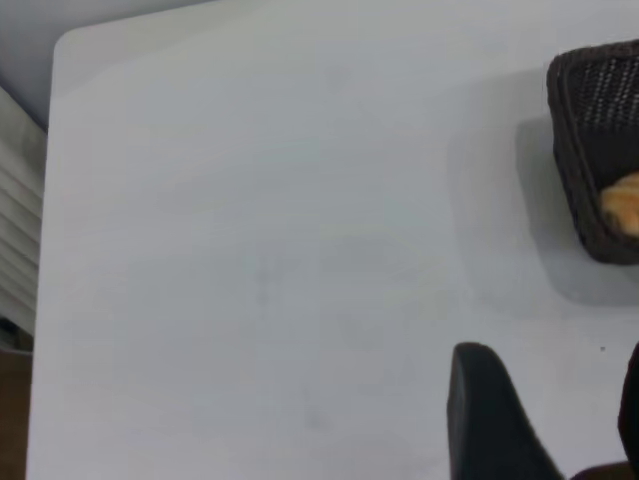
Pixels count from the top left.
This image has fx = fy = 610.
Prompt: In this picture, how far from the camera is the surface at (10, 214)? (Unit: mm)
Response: It's about 766 millimeters away.

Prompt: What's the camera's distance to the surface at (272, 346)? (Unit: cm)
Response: 54.1 centimeters from the camera.

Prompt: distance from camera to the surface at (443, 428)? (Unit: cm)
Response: Approximately 49.8 centimeters.

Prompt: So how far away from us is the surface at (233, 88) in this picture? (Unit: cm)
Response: Maybe 66.5 centimeters.

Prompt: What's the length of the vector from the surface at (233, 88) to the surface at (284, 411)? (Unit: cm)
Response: Approximately 35.1 centimeters.

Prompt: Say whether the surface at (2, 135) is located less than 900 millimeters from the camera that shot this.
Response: yes

